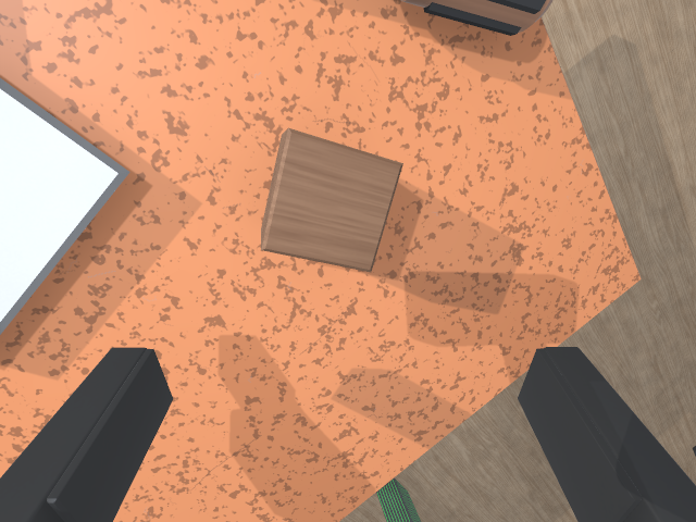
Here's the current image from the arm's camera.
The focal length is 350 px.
the cube @ [327, 201] or point [659, 325] nearer to camera
cube @ [327, 201]
Estimate the distance that separates the cube @ [327, 201] and point [562, 42]. Give it in cm. Just the number.
116.6
Check whether the distance from the camera to point [670, 342] is below 200 cm.
yes
